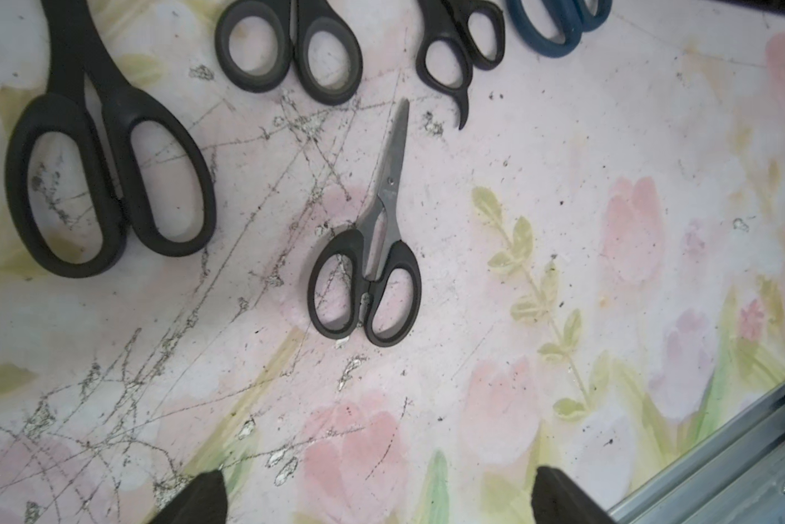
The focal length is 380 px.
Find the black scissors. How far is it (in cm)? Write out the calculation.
Position in the image: (265, 4)
Opposite edges: (216, 30), (351, 30)
Size in pixels = 351 - 216 = 135 px
True size ~ 5.9 cm
Depth = focal length * true size / size in pixels = 380 * 5.9 / 135 = 16.6 cm
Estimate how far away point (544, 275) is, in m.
0.226
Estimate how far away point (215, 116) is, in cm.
16.6
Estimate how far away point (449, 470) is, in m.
0.219
